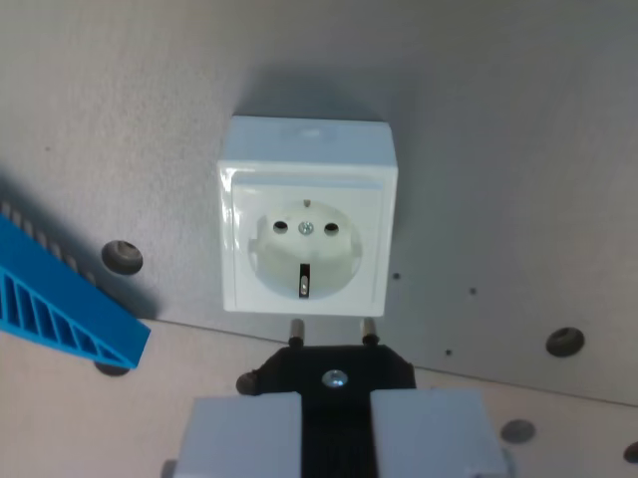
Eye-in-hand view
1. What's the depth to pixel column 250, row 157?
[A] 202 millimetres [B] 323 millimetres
A
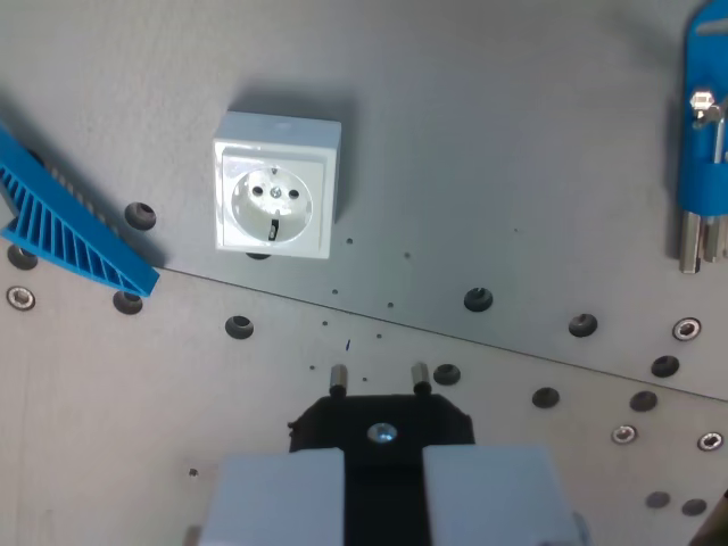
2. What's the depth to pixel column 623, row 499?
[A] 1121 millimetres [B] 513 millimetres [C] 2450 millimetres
B
